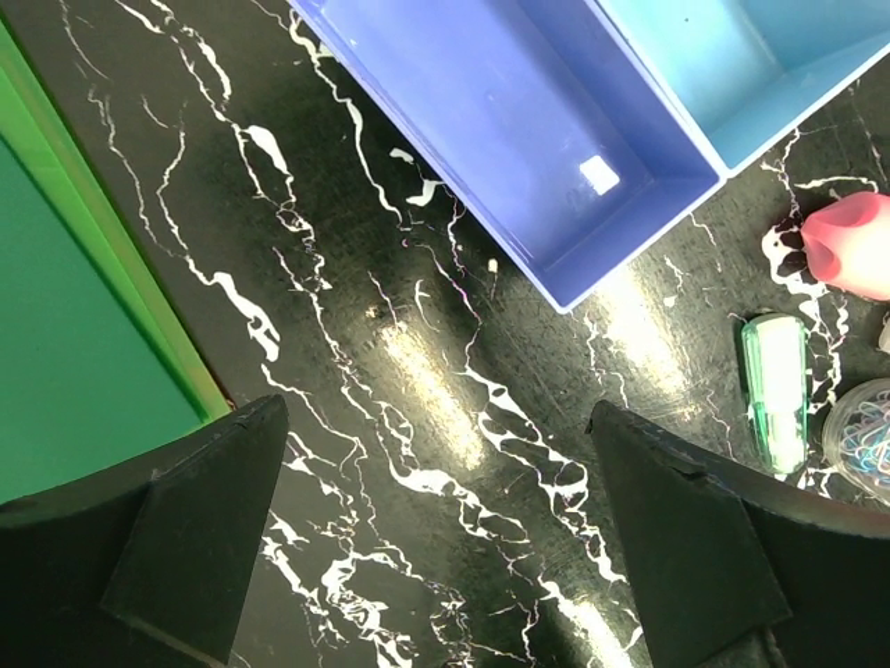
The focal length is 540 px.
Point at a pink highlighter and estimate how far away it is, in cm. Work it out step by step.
Position in the image: (844, 235)
Endpoints: (845, 198), (845, 290)
Size in the image = 290 - 198 = 92 px
Real size ≈ 4.0 cm
Depth = focal length * real size / size in the image = 540 * 4.0 / 92 = 23.5 cm
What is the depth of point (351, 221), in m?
0.266
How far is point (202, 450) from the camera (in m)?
0.100
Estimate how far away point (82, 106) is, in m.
0.256
